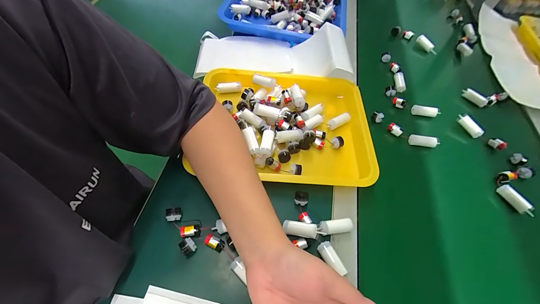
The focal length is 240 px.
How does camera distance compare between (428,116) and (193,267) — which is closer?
(193,267)

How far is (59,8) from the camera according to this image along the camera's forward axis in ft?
0.637

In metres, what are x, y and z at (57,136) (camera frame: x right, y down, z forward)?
(-0.191, -0.014, 0.216)

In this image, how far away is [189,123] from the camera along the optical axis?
341 mm

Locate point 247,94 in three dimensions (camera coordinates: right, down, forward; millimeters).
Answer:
(-45, -114, 480)

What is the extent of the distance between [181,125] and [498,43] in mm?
981

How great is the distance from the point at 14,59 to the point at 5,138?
59 millimetres

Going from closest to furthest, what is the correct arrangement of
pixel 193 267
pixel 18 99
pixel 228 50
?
pixel 18 99 → pixel 193 267 → pixel 228 50

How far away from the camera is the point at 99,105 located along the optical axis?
0.247 meters

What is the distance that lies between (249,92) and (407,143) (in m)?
0.345

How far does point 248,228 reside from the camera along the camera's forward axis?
27.6 centimetres

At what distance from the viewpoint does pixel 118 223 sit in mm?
326

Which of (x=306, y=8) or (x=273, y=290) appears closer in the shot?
(x=273, y=290)

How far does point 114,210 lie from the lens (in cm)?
31.7

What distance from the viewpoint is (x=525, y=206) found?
1.373 feet

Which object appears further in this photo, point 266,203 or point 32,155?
point 266,203

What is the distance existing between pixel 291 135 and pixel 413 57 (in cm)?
60.6

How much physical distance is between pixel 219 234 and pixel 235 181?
0.101m

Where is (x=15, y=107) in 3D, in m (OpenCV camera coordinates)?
(-0.193, -0.034, 0.182)

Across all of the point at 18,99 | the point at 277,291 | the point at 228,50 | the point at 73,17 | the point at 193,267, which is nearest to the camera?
the point at 18,99

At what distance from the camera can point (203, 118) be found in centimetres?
33.2

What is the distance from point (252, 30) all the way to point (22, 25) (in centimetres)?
54.8

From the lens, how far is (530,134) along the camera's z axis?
52.4 centimetres
